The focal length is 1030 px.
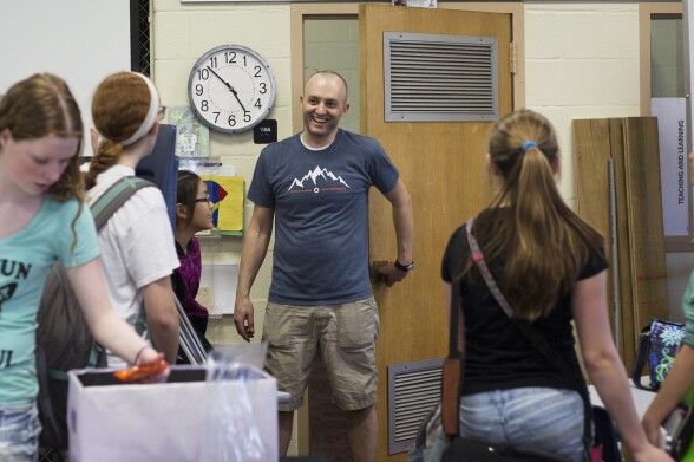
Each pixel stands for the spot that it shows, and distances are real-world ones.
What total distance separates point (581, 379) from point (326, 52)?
7.87ft

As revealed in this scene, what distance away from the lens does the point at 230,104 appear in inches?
161

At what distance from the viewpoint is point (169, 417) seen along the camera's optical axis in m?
1.73

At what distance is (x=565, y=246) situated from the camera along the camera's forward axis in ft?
6.55

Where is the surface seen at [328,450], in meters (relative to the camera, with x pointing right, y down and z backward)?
(-0.08, 0.89, -4.22)

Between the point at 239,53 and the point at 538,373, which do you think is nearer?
the point at 538,373

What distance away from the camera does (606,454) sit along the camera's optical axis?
2.73 m

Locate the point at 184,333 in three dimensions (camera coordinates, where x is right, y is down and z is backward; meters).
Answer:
(-0.40, 0.26, -2.56)

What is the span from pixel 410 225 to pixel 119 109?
1707mm

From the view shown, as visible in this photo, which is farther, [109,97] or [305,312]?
[305,312]

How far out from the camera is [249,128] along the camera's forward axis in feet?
13.4

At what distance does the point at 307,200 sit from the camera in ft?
12.0

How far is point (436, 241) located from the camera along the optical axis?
157 inches

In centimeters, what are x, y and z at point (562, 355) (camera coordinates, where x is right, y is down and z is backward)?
(42, 24, -206)

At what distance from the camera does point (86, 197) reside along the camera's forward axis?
7.10 ft

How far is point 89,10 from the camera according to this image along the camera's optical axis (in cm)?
396

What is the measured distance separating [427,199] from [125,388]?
2409 millimetres

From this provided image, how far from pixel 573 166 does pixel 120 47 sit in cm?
191

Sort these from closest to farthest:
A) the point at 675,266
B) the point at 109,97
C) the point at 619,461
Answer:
the point at 109,97
the point at 619,461
the point at 675,266

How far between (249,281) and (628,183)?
158 centimetres

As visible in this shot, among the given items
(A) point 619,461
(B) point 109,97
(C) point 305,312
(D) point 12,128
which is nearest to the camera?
(D) point 12,128

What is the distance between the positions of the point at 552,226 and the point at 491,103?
7.35ft
